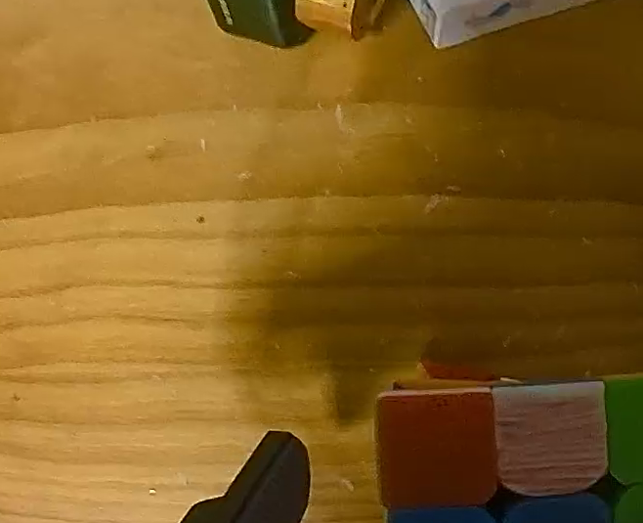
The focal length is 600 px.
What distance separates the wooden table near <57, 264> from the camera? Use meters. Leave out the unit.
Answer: 0.159
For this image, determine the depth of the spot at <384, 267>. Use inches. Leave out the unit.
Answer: 5.8
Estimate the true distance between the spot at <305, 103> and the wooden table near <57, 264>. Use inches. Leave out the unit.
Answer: 3.2
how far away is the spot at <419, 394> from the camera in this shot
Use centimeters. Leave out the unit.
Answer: 8.8
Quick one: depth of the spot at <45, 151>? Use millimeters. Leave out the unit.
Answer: 167
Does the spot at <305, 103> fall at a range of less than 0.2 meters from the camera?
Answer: Yep.
